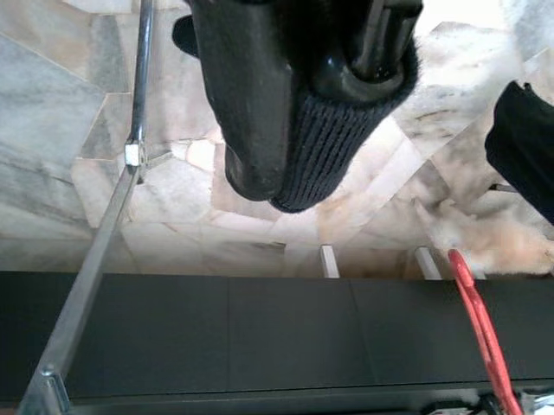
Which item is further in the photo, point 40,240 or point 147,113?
point 40,240

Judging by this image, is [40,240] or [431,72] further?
[40,240]

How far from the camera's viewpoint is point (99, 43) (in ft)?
2.287

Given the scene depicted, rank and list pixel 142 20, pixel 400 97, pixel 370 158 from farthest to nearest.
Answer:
1. pixel 370 158
2. pixel 142 20
3. pixel 400 97

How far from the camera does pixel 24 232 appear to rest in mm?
1012

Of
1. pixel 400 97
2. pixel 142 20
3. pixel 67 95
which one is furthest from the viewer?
pixel 67 95

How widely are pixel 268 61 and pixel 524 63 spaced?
98.5 centimetres

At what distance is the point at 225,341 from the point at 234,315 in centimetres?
7.0

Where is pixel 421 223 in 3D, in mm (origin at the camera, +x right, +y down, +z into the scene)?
(491, 40, 1158)

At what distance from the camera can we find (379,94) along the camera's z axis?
0.248 feet

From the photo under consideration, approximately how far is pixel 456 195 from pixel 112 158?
3.307ft

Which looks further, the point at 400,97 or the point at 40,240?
the point at 40,240

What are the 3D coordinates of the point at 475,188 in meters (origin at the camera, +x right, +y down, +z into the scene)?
(0.623, -0.071, 1.070)

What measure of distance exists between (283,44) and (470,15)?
0.859 meters

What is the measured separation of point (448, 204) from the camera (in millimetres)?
1105

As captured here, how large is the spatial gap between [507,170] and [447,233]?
1.637ft

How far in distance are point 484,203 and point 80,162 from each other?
1209 millimetres

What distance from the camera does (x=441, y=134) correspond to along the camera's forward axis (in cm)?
91.9

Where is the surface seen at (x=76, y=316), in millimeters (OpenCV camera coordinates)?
(-205, 108, 355)

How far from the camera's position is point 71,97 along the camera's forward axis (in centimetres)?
76.3

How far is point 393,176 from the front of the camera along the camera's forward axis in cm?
100.4

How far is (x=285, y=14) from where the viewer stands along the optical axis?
68mm

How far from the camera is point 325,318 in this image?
0.885 m
